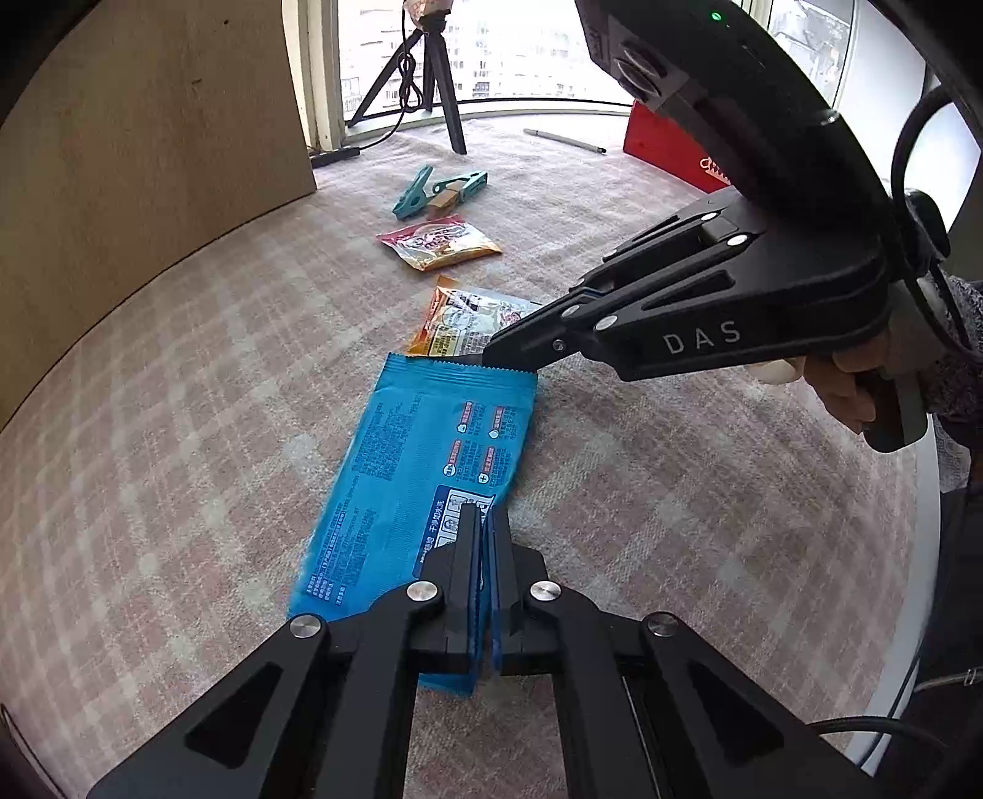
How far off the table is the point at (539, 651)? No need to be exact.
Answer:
2 inches
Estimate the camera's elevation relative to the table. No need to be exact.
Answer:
5 inches
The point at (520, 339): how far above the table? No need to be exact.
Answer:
1 inch
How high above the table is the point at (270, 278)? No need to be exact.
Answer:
0 inches
